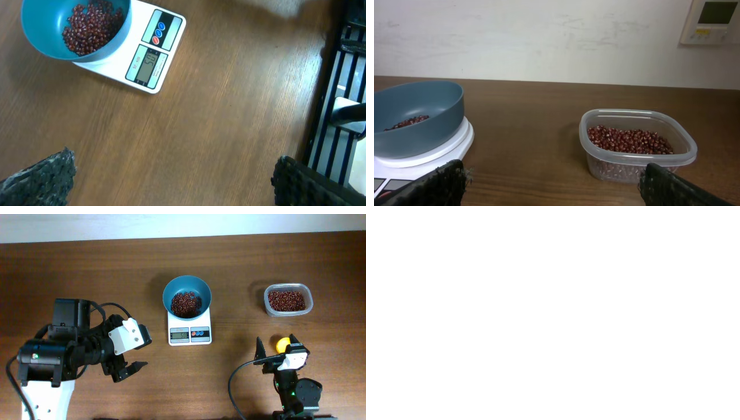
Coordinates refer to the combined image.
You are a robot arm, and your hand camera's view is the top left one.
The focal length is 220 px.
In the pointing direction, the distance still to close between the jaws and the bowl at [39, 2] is 11.6 in.
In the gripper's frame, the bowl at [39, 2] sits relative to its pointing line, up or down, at 1.9 in up.
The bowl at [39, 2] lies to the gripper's left.
